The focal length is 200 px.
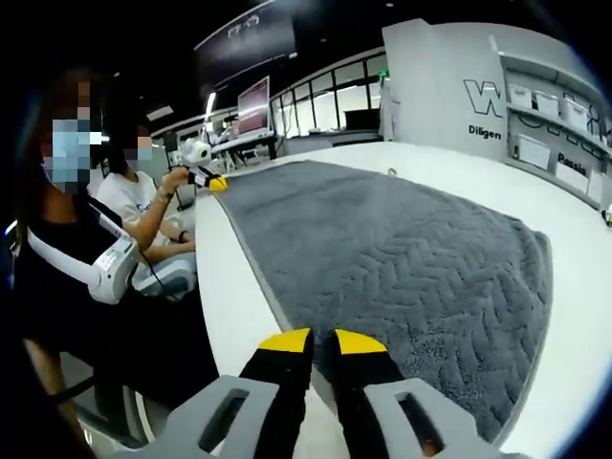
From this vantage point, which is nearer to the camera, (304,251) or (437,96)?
(304,251)

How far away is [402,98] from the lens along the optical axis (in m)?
2.165

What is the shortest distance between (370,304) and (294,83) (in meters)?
6.496

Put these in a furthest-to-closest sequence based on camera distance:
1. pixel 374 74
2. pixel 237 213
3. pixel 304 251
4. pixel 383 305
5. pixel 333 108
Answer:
pixel 333 108 → pixel 374 74 → pixel 237 213 → pixel 304 251 → pixel 383 305

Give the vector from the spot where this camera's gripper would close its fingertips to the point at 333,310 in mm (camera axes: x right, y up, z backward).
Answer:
(1, 2, -14)

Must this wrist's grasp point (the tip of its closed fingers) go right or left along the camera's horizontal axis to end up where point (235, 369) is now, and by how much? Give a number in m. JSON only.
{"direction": "left", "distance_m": 0.064}

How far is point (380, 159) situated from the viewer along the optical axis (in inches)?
24.32

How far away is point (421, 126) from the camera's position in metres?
2.196

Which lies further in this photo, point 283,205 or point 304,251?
point 283,205

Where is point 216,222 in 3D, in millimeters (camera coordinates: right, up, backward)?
(-172, 27, -316)

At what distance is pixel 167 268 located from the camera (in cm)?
52.3

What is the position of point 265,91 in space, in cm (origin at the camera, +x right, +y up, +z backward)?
(-19.8, 56.3, -60.8)

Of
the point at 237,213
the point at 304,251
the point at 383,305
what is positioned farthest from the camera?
the point at 237,213

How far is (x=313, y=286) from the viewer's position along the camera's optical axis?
166 mm

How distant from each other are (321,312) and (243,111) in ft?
3.281

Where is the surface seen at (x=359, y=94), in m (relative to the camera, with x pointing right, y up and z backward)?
(0.888, 3.049, -3.433)

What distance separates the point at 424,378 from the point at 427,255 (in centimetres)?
12.4

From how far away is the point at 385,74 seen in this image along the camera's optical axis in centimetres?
268.5

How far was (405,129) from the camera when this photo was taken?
237.1 centimetres

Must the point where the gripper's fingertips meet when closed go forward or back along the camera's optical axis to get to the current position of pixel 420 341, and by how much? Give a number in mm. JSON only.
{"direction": "back", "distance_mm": 24}

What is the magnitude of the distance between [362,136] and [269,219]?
8.841 feet

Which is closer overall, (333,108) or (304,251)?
(304,251)

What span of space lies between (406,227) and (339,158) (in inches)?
21.25

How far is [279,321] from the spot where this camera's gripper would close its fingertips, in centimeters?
4.1

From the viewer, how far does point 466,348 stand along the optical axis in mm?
89

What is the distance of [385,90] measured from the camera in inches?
82.79

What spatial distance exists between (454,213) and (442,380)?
230 mm
